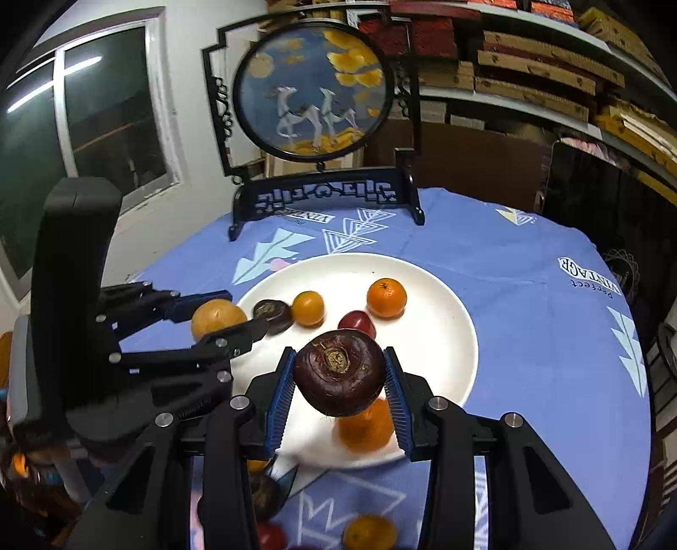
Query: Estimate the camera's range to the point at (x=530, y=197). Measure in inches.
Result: 33.2 inches
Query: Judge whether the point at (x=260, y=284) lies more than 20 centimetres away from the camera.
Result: yep
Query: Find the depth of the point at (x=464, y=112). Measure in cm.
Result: 86.8 centimetres
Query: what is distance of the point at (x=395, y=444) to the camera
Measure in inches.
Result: 6.5 inches
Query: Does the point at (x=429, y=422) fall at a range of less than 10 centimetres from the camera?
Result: yep
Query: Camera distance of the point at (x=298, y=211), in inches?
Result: 21.4 inches
